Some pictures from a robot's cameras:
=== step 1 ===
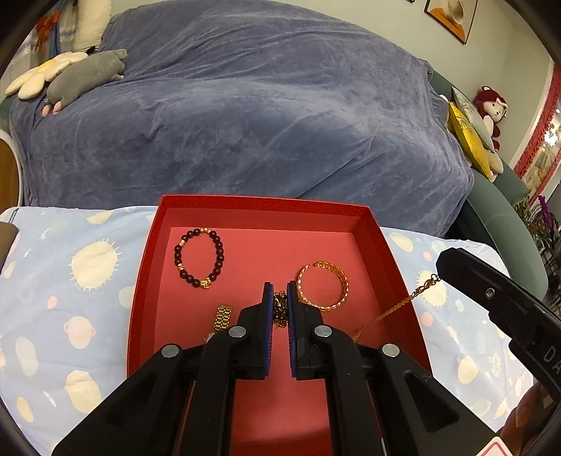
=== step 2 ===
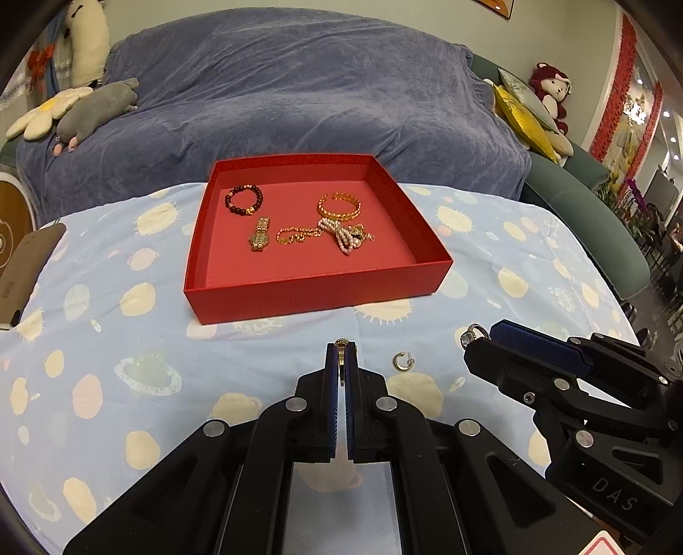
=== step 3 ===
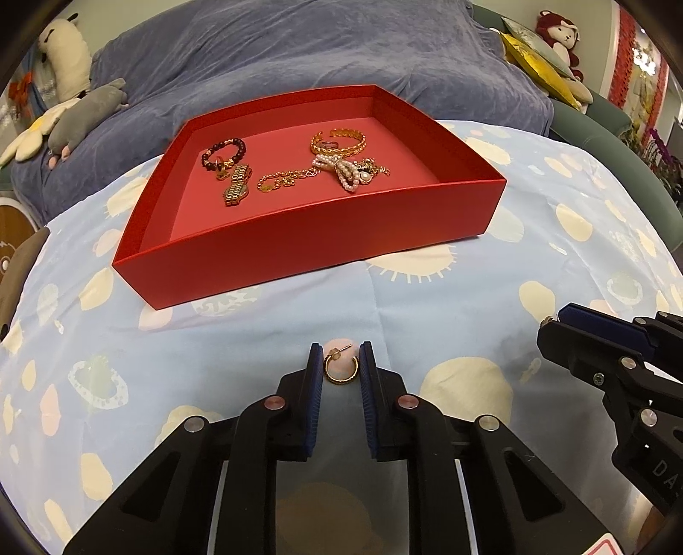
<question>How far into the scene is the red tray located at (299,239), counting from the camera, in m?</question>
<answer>The z-distance from the camera to the red tray located at (299,239) is 0.132 m.</answer>
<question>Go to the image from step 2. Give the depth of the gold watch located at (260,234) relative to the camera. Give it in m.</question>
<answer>By my estimate, the gold watch located at (260,234) is 0.287 m from the camera.</answer>
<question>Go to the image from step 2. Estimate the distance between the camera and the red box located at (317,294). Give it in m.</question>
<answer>The z-distance from the camera to the red box located at (317,294) is 0.220 m.</answer>
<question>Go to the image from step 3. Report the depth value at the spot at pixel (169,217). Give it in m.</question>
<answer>The scene depth at the spot at pixel (169,217) is 0.181 m.</answer>
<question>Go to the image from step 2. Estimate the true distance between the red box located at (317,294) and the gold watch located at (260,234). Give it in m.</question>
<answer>The distance of the red box located at (317,294) from the gold watch located at (260,234) is about 0.119 m.</answer>
